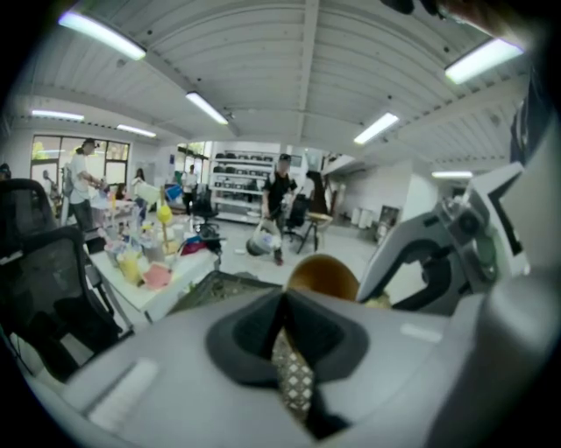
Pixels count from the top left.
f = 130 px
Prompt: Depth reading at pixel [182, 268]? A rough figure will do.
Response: 0.5m.

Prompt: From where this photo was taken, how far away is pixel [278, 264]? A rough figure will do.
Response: 2.0m.

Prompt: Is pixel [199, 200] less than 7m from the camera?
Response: Yes.

